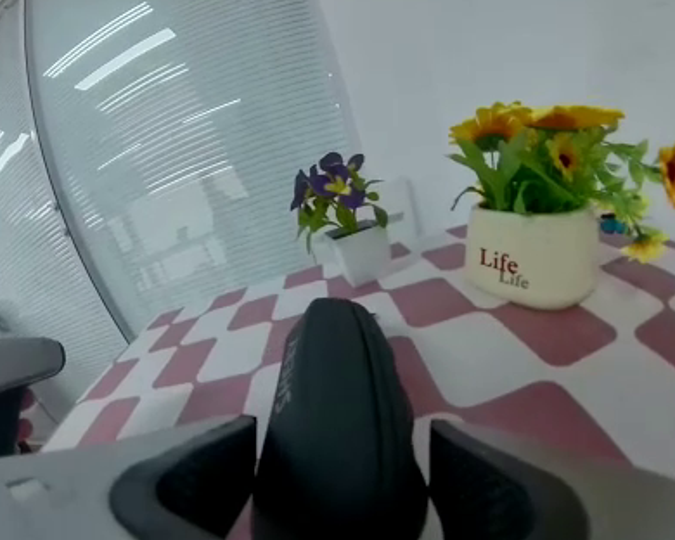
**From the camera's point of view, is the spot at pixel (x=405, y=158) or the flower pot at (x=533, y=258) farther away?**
spot at pixel (x=405, y=158)

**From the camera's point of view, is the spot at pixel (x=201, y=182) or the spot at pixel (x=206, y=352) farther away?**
spot at pixel (x=201, y=182)

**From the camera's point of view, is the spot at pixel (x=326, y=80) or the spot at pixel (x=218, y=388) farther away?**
spot at pixel (x=326, y=80)

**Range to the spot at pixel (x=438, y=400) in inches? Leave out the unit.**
5.4

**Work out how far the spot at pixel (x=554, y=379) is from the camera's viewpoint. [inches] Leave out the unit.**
4.7

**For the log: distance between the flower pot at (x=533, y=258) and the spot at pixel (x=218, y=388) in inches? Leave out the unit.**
11.0

